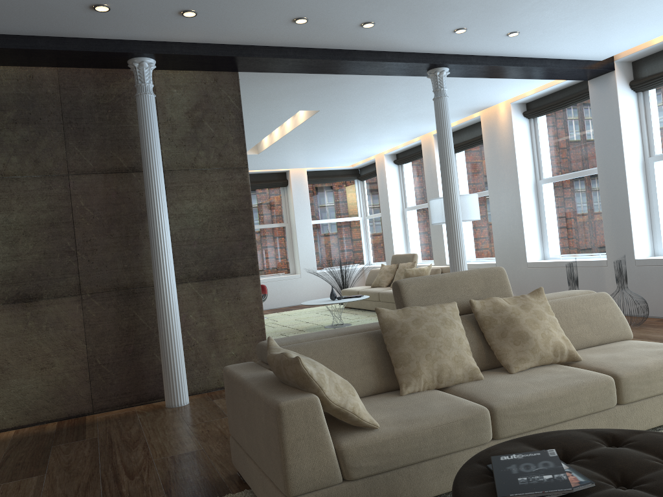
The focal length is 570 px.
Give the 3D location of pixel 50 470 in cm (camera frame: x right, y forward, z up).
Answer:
(-171, 349, -135)

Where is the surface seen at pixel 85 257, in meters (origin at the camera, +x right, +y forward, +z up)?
(-2.05, 4.80, -0.07)

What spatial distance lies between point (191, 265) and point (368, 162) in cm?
815

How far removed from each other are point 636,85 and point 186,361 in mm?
5867

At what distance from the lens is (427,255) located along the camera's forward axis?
11398 millimetres

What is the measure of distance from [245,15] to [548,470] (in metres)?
3.80

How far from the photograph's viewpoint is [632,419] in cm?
296

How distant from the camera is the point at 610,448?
202cm

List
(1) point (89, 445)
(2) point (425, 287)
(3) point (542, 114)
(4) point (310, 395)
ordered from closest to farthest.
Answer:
(4) point (310, 395), (2) point (425, 287), (1) point (89, 445), (3) point (542, 114)

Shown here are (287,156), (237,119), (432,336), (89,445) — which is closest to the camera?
(432,336)

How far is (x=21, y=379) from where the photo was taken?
4.58 metres

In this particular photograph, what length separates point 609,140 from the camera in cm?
686

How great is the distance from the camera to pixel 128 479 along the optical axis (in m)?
3.21

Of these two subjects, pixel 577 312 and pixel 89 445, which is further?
pixel 89 445

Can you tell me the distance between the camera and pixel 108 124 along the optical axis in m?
4.91

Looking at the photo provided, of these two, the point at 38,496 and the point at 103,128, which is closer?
the point at 38,496

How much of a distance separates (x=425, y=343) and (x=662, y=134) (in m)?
5.26

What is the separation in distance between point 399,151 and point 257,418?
32.0 feet

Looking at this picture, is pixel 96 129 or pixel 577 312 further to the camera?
pixel 96 129

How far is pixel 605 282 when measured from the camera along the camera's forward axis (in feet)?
23.3

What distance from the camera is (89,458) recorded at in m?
3.64

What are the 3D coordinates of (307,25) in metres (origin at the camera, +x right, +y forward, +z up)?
(-0.19, 4.68, 1.82)

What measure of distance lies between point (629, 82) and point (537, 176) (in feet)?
6.38
